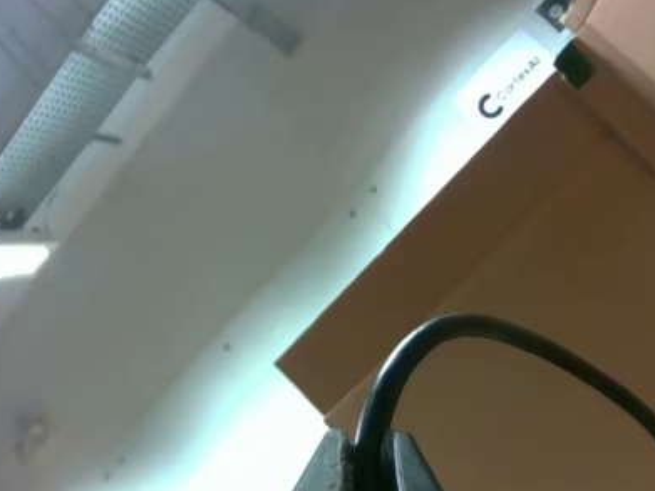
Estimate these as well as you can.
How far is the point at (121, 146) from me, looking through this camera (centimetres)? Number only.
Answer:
267.5
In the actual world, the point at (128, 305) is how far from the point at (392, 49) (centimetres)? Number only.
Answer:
179.2
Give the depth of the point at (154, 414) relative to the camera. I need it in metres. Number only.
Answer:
2.781
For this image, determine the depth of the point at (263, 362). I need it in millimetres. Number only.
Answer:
2599
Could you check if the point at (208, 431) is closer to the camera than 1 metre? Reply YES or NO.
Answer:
NO
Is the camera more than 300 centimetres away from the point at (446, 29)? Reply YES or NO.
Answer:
NO
